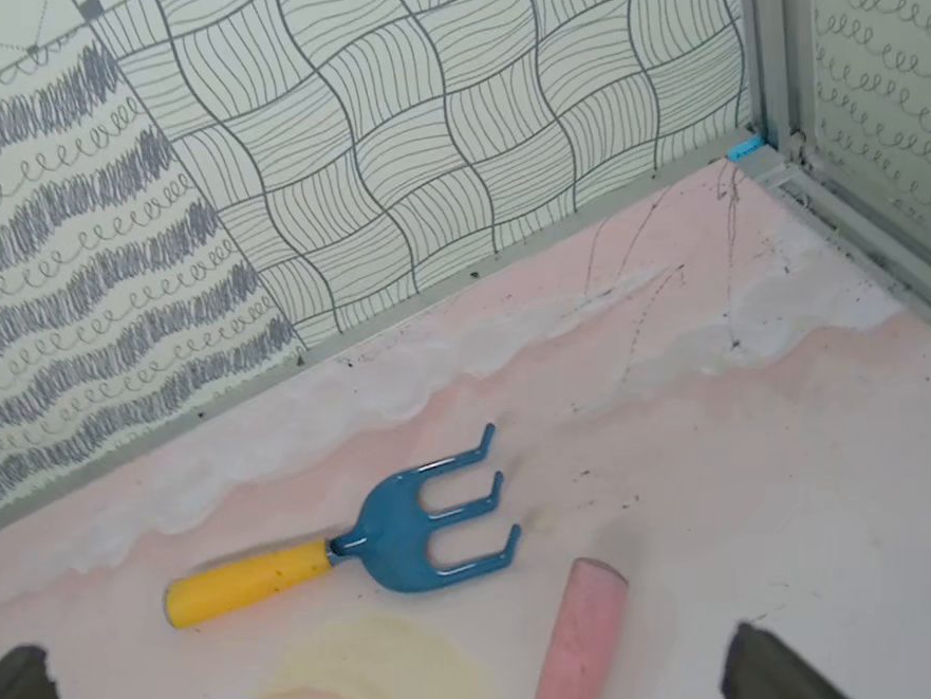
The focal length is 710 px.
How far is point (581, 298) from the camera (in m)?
0.471
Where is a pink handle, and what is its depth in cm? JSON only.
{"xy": [594, 599], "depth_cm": 30.8}
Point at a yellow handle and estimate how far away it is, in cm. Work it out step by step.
Pixel: (256, 576)
Edge pixels: (166, 610), (327, 552)
Apparent size = √((327 - 166)² + (610 - 552)²) = 171 px
True size ≈ 9.9 cm
Distance = focal length · true size / apparent size = 710 · 9.9 / 171 = 41.1 cm
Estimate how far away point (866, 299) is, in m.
0.388
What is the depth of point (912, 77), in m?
0.413
